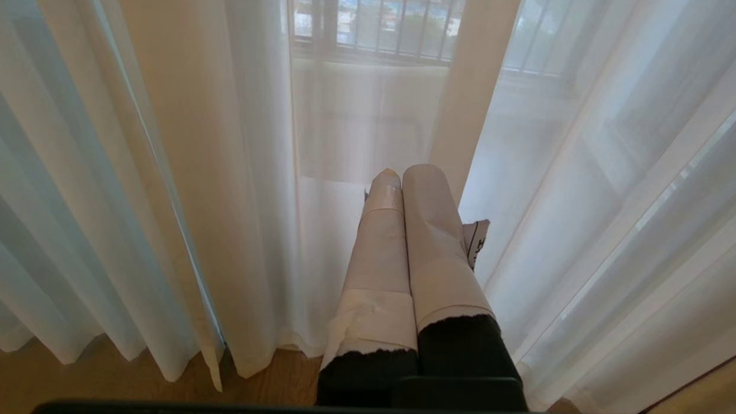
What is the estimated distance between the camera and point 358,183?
67.0 cm

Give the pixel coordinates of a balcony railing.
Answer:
(381, 28)

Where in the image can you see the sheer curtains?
[227,199]

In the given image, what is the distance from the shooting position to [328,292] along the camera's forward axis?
891 mm

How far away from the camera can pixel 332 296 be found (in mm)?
903

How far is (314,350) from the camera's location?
1.06 m

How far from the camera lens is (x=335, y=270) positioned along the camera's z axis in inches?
32.86
